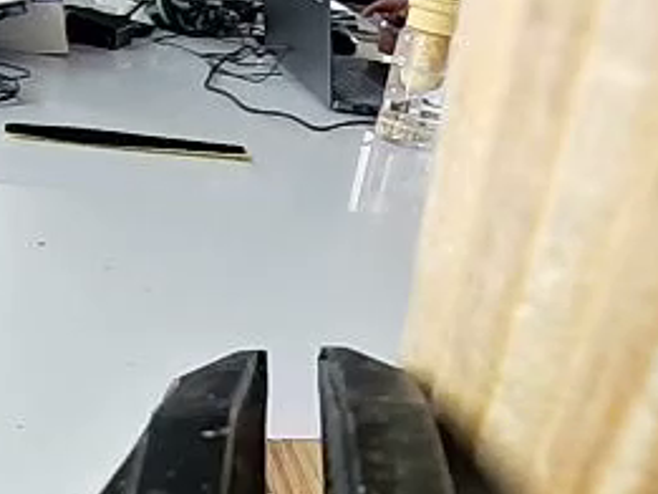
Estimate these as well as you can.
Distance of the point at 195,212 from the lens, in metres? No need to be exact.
0.59
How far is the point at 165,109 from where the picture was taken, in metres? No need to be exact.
0.82
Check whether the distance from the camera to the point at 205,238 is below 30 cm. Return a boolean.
false
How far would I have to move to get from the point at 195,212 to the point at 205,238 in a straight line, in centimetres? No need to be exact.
4
